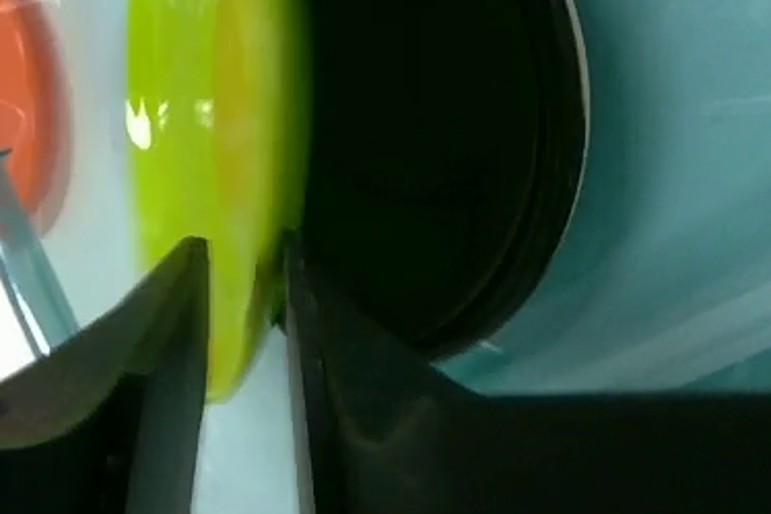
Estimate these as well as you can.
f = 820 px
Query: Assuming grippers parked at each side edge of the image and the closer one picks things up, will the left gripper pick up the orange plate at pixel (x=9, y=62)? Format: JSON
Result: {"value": "yes"}
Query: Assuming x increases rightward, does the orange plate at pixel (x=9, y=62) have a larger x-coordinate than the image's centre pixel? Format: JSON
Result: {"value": "no"}
